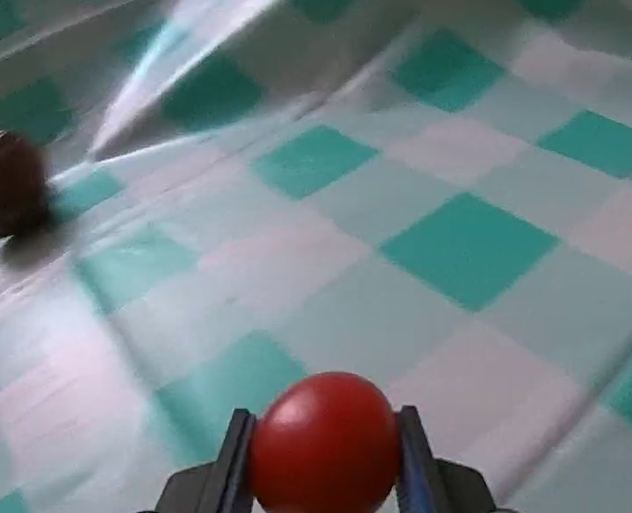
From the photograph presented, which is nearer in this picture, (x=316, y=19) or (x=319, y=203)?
(x=319, y=203)

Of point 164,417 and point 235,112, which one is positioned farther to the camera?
point 235,112

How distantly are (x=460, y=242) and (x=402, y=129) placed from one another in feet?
0.351

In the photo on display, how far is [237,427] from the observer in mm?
105

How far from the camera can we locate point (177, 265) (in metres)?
0.248

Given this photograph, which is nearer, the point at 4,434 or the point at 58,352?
the point at 4,434

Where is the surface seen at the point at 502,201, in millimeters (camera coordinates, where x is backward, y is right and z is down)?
(-234, 84, -26)

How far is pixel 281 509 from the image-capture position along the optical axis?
9.5cm

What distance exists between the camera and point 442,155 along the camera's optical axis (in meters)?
0.272

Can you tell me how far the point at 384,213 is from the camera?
244 mm

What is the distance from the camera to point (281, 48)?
0.349 metres

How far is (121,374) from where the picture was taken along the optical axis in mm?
201

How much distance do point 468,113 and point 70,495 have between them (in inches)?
10.96

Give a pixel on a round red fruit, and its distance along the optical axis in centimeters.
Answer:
(324, 466), 9.3 centimeters

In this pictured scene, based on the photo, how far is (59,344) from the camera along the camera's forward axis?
0.733 ft

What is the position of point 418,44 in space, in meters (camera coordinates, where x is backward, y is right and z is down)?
(-0.334, 0.066, -0.141)

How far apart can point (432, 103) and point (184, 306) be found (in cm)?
19.4

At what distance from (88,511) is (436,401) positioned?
0.398 feet
